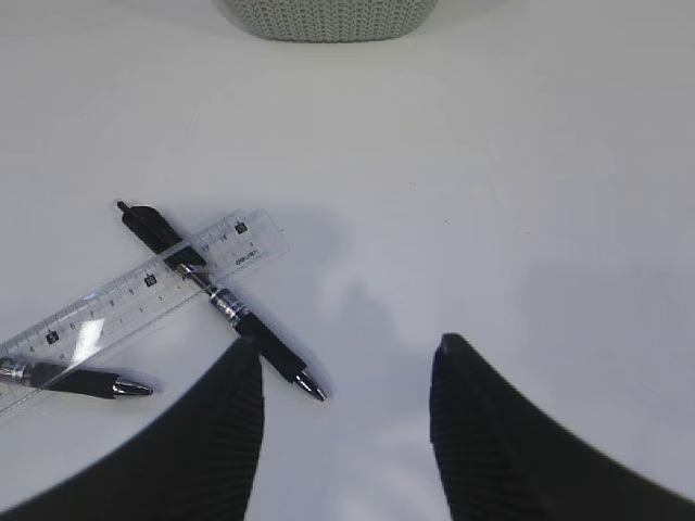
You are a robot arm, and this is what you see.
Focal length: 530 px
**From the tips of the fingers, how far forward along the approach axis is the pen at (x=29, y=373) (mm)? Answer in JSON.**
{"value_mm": 100}

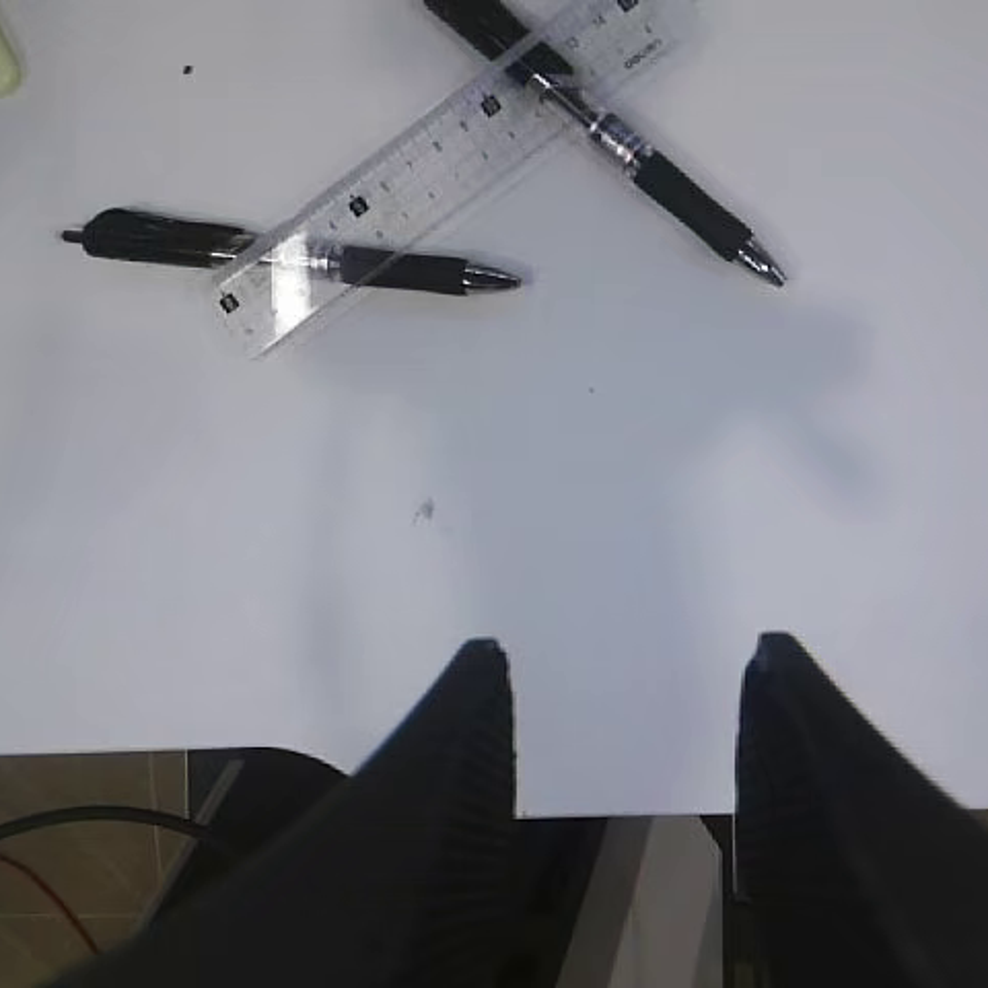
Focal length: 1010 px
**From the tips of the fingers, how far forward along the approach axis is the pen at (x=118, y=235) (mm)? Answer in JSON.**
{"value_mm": 221}

